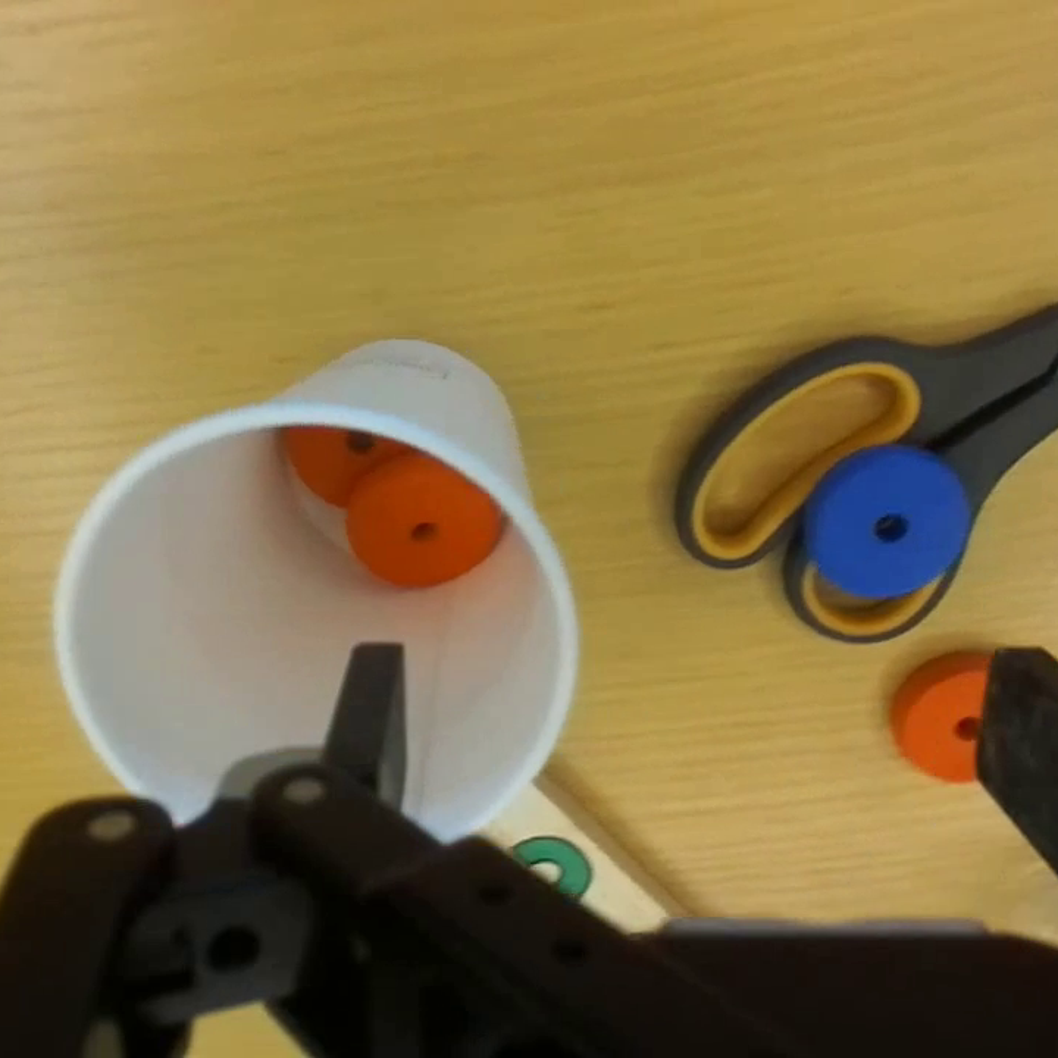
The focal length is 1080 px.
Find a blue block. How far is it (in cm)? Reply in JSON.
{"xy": [870, 512], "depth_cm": 25.1}
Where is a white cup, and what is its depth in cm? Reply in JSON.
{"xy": [212, 616], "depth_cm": 21.5}
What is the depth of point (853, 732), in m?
0.30
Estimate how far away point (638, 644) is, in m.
0.30
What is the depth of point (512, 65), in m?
0.24
